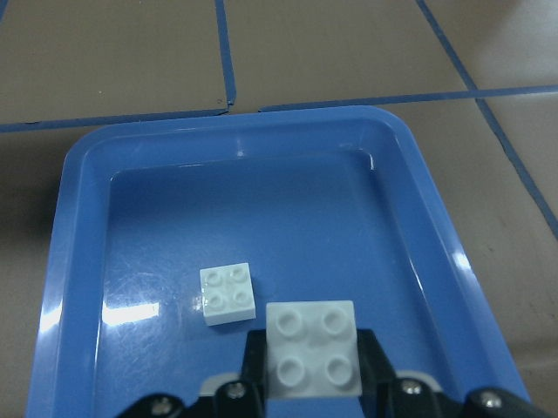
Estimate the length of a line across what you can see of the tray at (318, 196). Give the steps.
Physical size ≈ 26.4 cm
Edge pixels: (48, 270), (463, 251)
Size in the image = √((463 - 48)² + (270 - 251)²) = 415 px
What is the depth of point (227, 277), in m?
0.263
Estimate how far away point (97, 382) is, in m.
0.243
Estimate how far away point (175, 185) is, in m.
0.325
